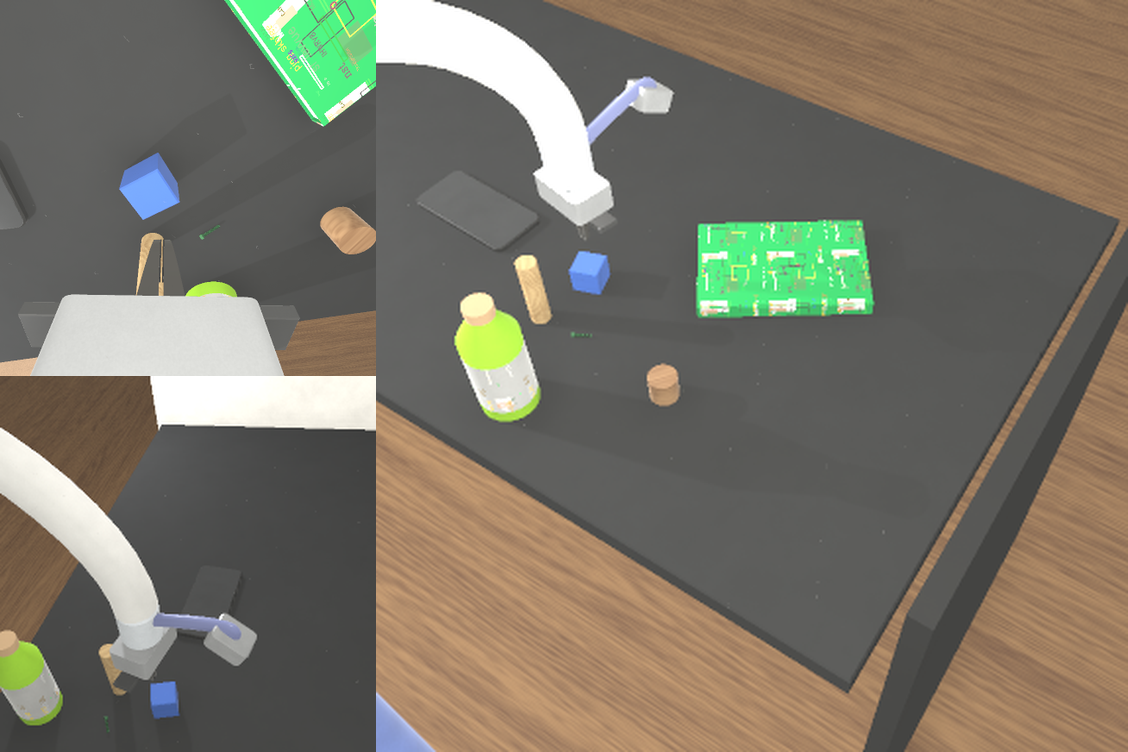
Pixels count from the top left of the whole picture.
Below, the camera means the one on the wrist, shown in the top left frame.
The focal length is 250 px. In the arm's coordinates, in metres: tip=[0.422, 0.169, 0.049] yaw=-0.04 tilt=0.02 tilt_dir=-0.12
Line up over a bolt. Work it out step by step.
Bolt: pixel (209, 232)
Where the gripper would land: (161, 199)
Error right in the image ≈ 0.046 m
Error up in the image ≈ -0.056 m
Image right, in the arm's axes = (cos(yaw), sin(yaw)) = (cos(-0.04), sin(-0.04)) = (0.999, -0.040)
Image up, in the arm's axes = (-sin(yaw), cos(yaw)) = (0.040, 0.999)
Move = error right × image right + error up × image up = 0.046 × (0.999, -0.040) + (-0.056) × (0.040, 0.999) = (0.044, -0.058) m
New position = tip + move = (0.422, 0.169) + (0.044, -0.058) = (0.466, 0.111) m
Distance to move = √(0.044² + (-0.058)²) = 0.073 m
Lined up already (within 0.02 m)? 0.073 ≥ 0.02, so no
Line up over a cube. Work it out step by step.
Cube: pixel (150, 186)
Where the gripper would land: (161, 199)
Error right in the image ≈ -0.009 m
Error up in the image ≈ 0.011 m
Image right, in the arm's axes = (cos(yaw), sin(yaw)) = (cos(-0.04), sin(-0.04)) = (0.999, -0.040)
Image up, in the arm's axes = (-sin(yaw), cos(yaw)) = (0.040, 0.999)
Move = error right × image right + error up × image up = -0.009 × (0.999, -0.040) + 0.011 × (0.040, 0.999) = (-0.009, 0.011) m
New position = tip + move = (0.422, 0.169) + (-0.009, 0.011) = (0.413, 0.180) m
Distance to move = √((-0.009)² + 0.011²) = 0.014 m
Lined up already (within 0.02 m)? 0.014 < 0.02, so yes
